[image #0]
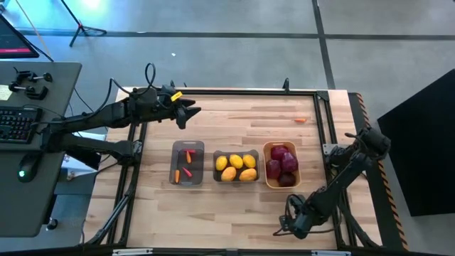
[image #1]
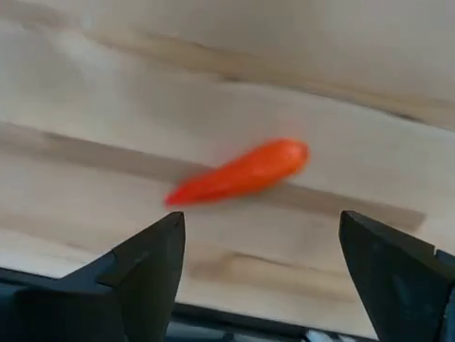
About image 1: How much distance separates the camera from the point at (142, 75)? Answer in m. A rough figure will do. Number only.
0.10
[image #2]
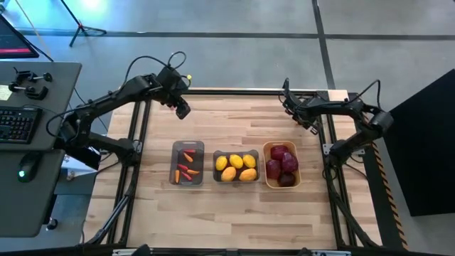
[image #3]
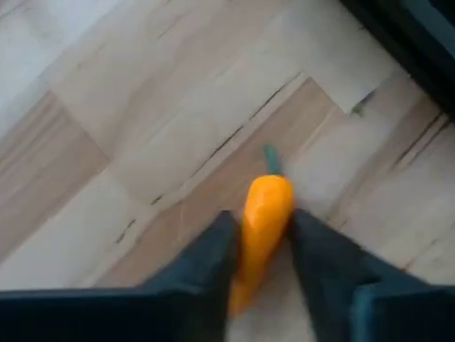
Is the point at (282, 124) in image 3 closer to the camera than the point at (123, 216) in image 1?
Yes
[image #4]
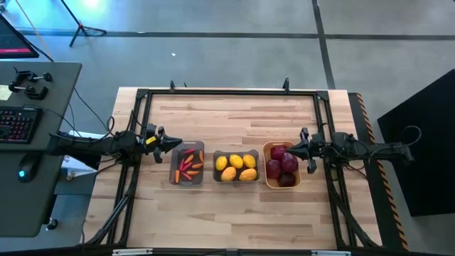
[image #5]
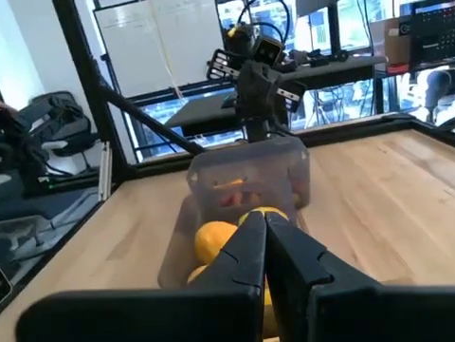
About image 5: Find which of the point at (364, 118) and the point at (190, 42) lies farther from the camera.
point at (190, 42)
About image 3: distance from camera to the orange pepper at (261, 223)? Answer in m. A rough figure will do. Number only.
0.10
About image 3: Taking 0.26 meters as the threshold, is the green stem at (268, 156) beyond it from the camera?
No
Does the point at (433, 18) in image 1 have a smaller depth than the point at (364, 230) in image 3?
Yes
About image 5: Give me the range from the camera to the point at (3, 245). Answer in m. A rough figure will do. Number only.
1.80
